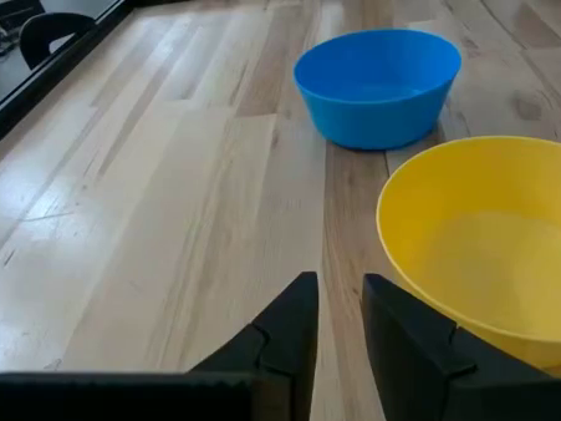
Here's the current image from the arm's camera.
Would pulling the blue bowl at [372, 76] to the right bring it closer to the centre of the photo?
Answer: no
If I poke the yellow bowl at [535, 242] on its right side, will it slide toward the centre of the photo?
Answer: yes
